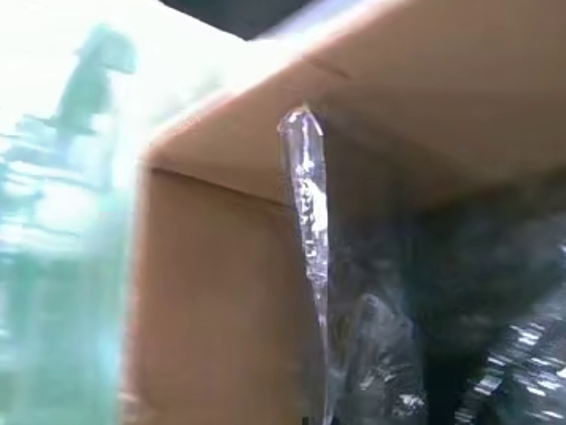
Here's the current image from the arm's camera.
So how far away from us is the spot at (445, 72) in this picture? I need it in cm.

Approx. 19.8 cm.

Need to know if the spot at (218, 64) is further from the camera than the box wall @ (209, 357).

Yep.

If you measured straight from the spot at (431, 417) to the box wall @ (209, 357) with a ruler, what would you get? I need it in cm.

Approx. 11.3 cm.

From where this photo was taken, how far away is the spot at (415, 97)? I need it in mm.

Approx. 215 mm.

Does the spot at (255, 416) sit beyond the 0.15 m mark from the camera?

Yep.

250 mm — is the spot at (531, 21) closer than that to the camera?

Yep.

